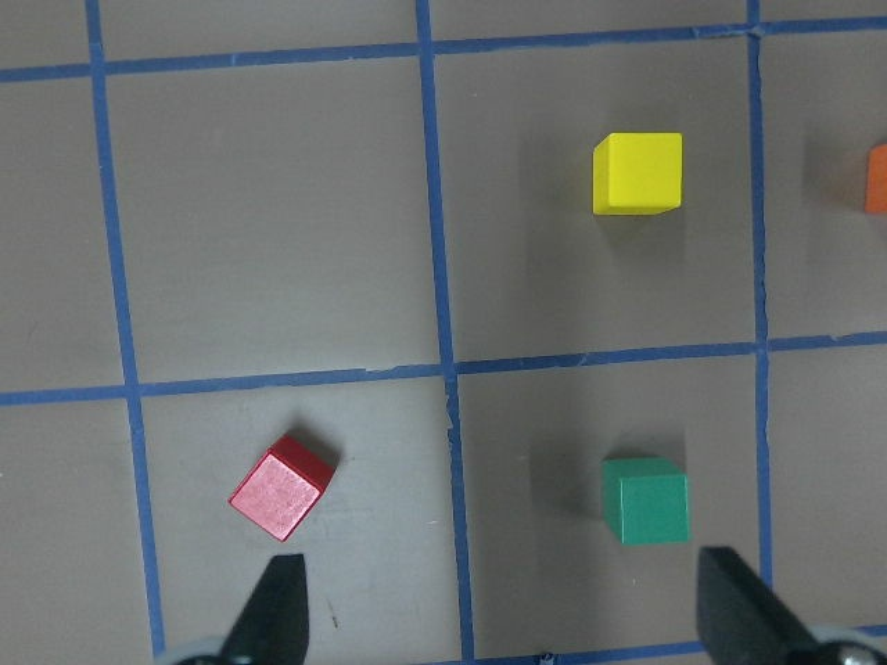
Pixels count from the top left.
forward gap from the fingertips along the approach axis to the yellow cube near <639, 165> ... 30.1 centimetres
the green cube near <645, 488> approach depth from the gripper tips ... 29.9 centimetres
the green cube near <645, 488> left/right of gripper ... right
jaw alignment to the yellow cube near <639, 165> ... 12.1 centimetres right, 14.4 centimetres up
